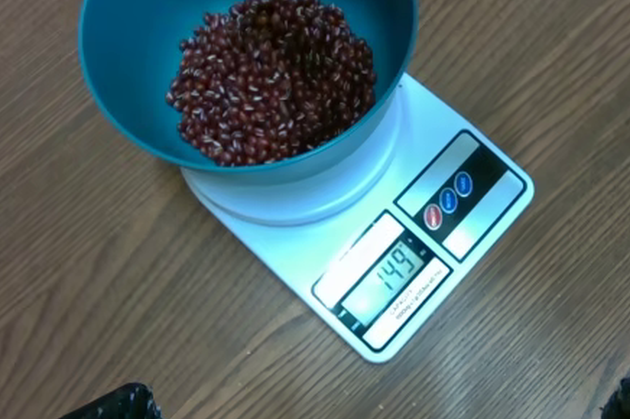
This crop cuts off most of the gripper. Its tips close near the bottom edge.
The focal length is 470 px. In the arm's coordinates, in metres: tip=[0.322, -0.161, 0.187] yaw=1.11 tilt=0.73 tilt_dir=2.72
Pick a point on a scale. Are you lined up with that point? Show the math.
Scale: at (373, 231)
Going straight down, the gripper lands at: (394, 388)
Gap right in the picture ≈ -0.013 m
Gap up in the picture ≈ 0.091 m
Picture right, in the arm's axes = (cos(yaw), sin(yaw)) = (cos(1.11), sin(1.11)) = (0.445, 0.896)
Picture up, in the arm's axes = (-sin(yaw), cos(yaw)) = (-0.896, 0.445)
Move = gap right · picture right + gap up · picture up = -0.013 · (0.445, 0.896) + 0.091 · (-0.896, 0.445) = (-0.087, 0.029) m
Goal = tip + move = (0.322, -0.161) + (-0.087, 0.029) = (0.235, -0.132) m
Distance to move = √((-0.087)² + 0.029²) = 0.092 m
Lined up (within 0.02 m)? 0.092 ≥ 0.02, so no
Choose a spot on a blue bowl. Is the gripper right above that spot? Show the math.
Blue bowl: at (139, 18)
Going straight down, the gripper lands at: (394, 388)
Gap right in the picture ≈ -0.141 m
Gap up in the picture ≈ 0.196 m
Picture right, in the arm's axes = (cos(yaw), sin(yaw)) = (cos(1.11), sin(1.11)) = (0.445, 0.896)
Picture up, in the arm's axes = (-sin(yaw), cos(yaw)) = (-0.896, 0.445)
Move = gap right · picture right + gap up · picture up = -0.141 · (0.445, 0.896) + 0.196 · (-0.896, 0.445) = (-0.238, -0.039) m
Goal = tip + move = (0.322, -0.161) + (-0.238, -0.039) = (0.084, -0.200) m
Distance to move = √((-0.238)² + (-0.039)²) = 0.241 m
Lined up (within 0.02 m)? 0.241 ≥ 0.02, so no
